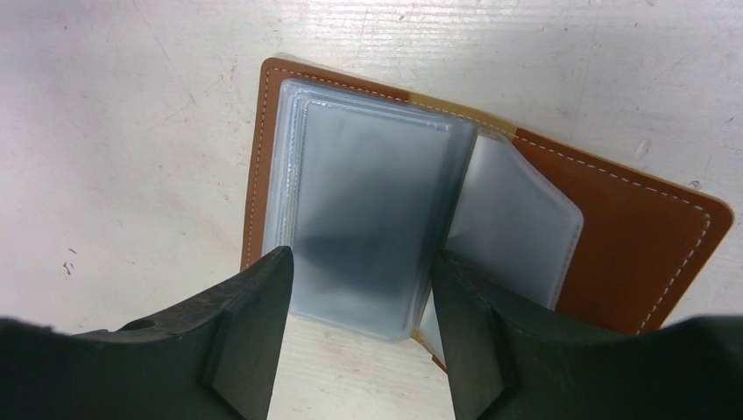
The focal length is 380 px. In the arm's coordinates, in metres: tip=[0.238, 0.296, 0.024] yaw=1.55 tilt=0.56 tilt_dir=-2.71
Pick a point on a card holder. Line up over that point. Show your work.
Card holder: at (656, 227)
Where the gripper would land: (361, 254)
Gap right in the picture ≈ 0.104 m
Gap up in the picture ≈ 0.018 m
Picture right, in the arm's axes = (cos(yaw), sin(yaw)) = (cos(1.55), sin(1.55)) = (0.021, 1.000)
Picture up, in the arm's axes = (-sin(yaw), cos(yaw)) = (-1.000, 0.021)
Move = gap right · picture right + gap up · picture up = 0.104 · (0.021, 1.000) + 0.018 · (-1.000, 0.021) = (-0.016, 0.104) m
New position = tip + move = (0.238, 0.296) + (-0.016, 0.104) = (0.222, 0.400) m
Length of the move = √((-0.016)² + 0.104²) = 0.105 m
Lined up before the move (within 0.02 m)? 0.105 ≥ 0.02, so no
